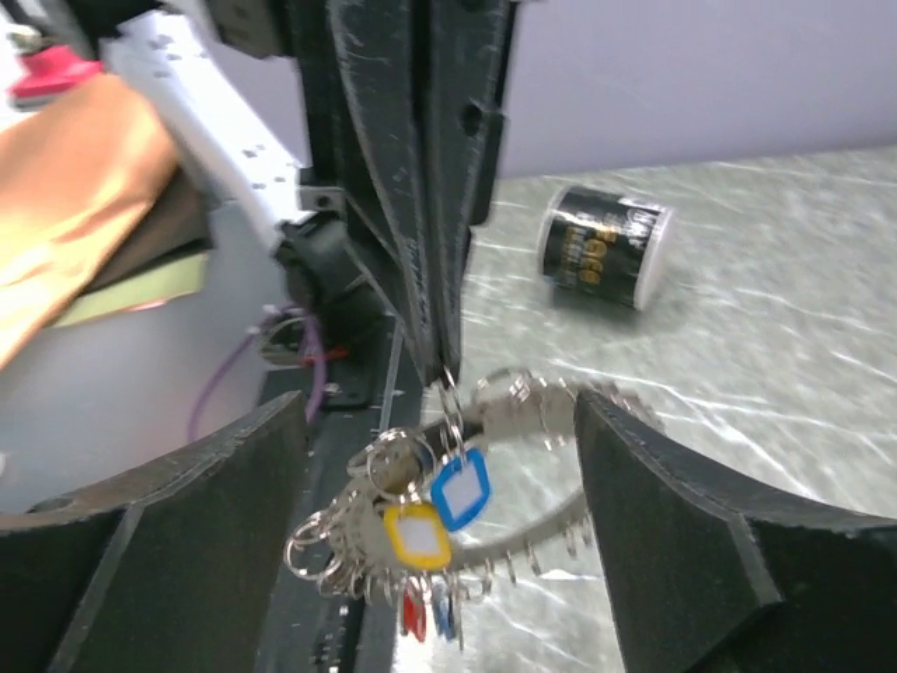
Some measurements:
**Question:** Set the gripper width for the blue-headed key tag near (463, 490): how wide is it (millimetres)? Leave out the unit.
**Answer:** 20

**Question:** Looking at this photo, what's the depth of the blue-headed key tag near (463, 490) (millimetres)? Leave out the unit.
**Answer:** 181

